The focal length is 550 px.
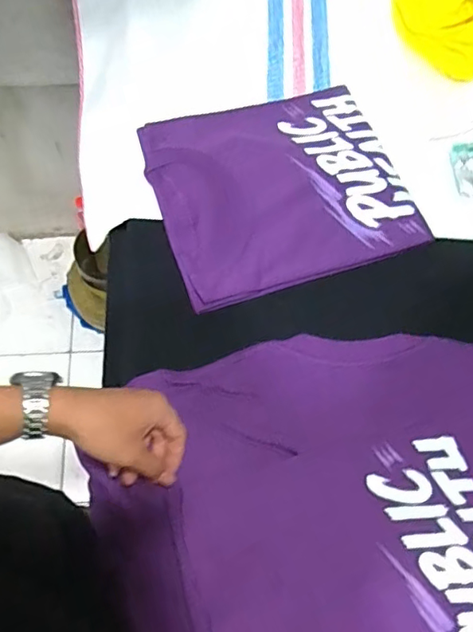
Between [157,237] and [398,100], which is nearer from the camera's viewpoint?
[157,237]

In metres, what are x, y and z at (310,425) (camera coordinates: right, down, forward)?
(0.084, 0.122, 0.614)

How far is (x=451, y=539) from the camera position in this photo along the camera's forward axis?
553 millimetres

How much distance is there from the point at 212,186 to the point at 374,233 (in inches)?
8.54

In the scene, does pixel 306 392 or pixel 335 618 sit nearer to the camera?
pixel 335 618

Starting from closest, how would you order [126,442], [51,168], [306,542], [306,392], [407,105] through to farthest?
[126,442] → [306,542] → [306,392] → [407,105] → [51,168]

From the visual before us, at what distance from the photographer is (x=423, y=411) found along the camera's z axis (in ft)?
2.02

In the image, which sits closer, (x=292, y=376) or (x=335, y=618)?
(x=335, y=618)

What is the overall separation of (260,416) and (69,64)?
2.672 ft

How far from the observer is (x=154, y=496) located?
1.921 ft

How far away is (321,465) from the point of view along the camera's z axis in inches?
23.46

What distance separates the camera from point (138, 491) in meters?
0.59

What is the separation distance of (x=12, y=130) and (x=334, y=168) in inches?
31.67

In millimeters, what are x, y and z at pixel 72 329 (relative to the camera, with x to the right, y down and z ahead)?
(-448, 37, 1496)

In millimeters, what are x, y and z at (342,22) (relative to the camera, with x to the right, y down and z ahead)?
(165, -458, 855)

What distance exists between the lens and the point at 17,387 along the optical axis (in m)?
0.46

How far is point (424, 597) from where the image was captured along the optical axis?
53.1 centimetres

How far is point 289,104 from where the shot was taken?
77.4cm

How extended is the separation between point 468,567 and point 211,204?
49.8 centimetres

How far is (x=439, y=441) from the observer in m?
0.60

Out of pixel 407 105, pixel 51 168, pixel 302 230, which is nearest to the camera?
pixel 302 230

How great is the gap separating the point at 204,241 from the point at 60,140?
28.04 inches

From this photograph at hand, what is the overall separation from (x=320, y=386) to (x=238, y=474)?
136mm
